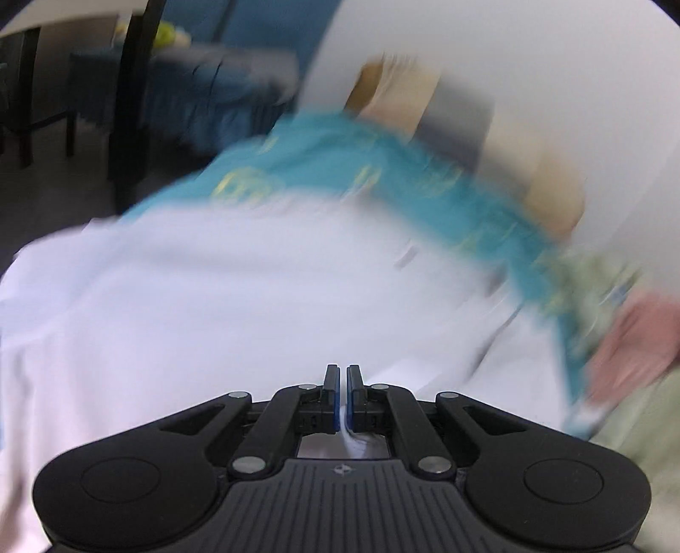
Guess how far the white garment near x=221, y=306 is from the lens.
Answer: ~18.6 centimetres
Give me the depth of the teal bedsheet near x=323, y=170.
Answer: ~38.7 centimetres
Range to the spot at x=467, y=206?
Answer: ~51.3 centimetres
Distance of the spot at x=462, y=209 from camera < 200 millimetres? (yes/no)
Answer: no
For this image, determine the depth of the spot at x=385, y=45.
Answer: ~78.9 centimetres
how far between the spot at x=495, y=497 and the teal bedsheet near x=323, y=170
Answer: ~39.9 centimetres
